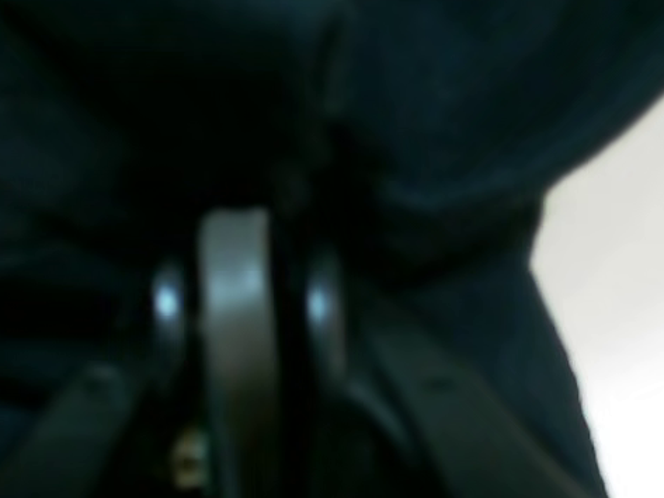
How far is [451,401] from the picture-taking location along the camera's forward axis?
0.265 ft

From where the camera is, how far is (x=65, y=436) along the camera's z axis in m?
0.074

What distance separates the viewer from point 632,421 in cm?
12.6

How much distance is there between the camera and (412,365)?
0.087 metres

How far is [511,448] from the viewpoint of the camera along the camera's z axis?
74 millimetres

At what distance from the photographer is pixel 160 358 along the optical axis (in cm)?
9.1

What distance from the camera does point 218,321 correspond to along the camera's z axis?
92mm
